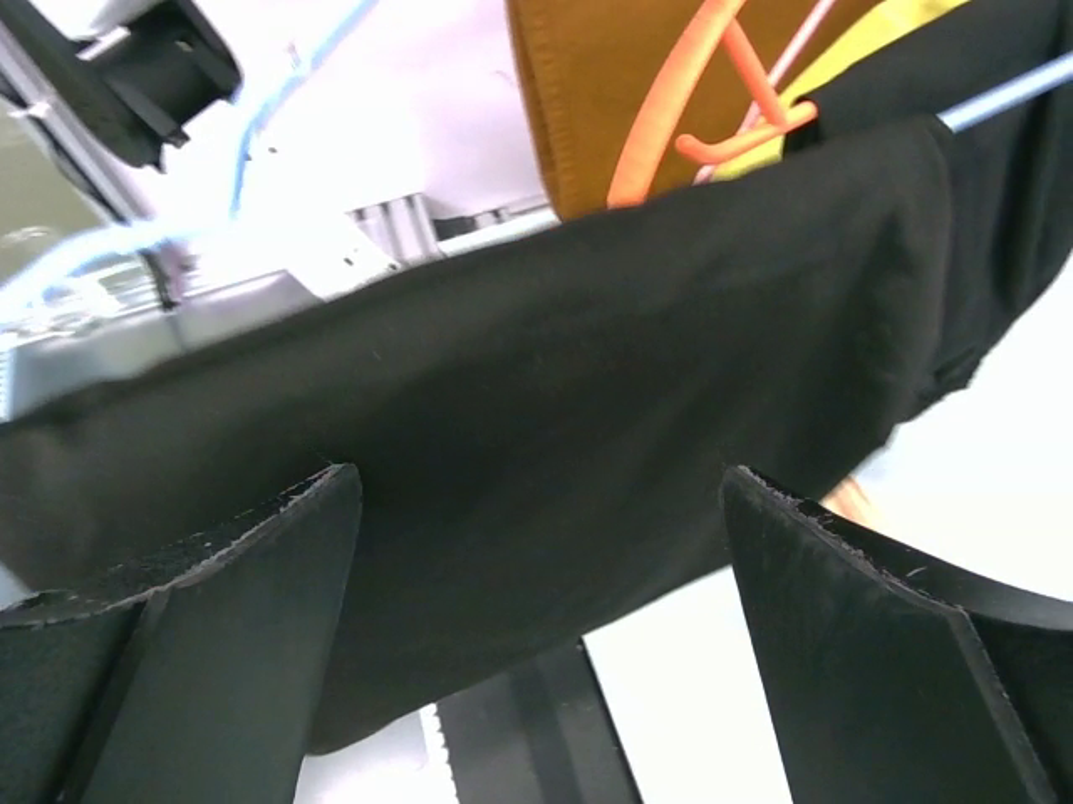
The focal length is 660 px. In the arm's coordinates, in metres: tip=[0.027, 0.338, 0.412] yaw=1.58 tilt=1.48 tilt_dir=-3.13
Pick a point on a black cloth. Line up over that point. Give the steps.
Black cloth: pixel (1011, 163)
Where the gripper would land: (553, 560)
Gap right in the picture ~ 0.207 m
Gap up in the picture ~ 0.183 m
Picture right, in the arm's axes = (cos(yaw), sin(yaw)) = (cos(1.58), sin(1.58)) = (-0.009, 1.000)
Picture up, in the arm's axes = (-sin(yaw), cos(yaw)) = (-1.000, -0.009)
Move = gap right * picture right + gap up * picture up = 0.207 * (-0.009, 1.000) + 0.183 * (-1.000, -0.009) = (-0.185, 0.205) m
Target = tip + move = (0.027, 0.338) + (-0.185, 0.205) = (-0.158, 0.543) m
Length of the move = sqrt((-0.185)**2 + 0.205**2) = 0.276 m
Lined up to begin with (within 0.02 m)? 0.276 >= 0.02, so no
